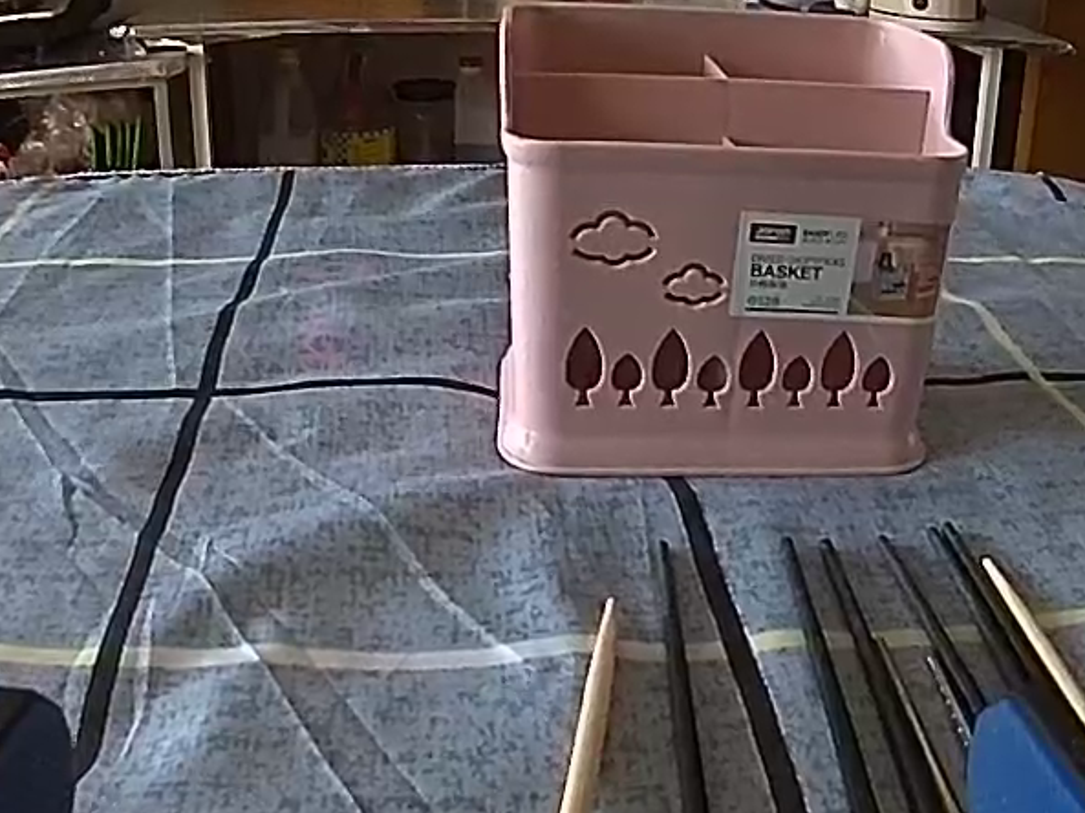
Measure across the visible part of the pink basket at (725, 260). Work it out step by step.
Actual size ≈ 13.9 cm
Edge pixels: (507, 238), (948, 243)
Size in the image = √((948 − 507)² + (243 − 238)²) = 441 px
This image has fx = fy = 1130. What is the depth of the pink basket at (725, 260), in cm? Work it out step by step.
Distance = focal length × actual size ÷ size in the image = 1130 × 13.9 ÷ 441 = 35.6 cm
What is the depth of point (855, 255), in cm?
33.9
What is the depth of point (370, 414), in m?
0.395
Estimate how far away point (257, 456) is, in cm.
36.7
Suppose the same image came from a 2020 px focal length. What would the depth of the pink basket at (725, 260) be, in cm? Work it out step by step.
Distance = focal length × actual size ÷ size in the image = 2020 × 13.9 ÷ 441 = 63.7 cm
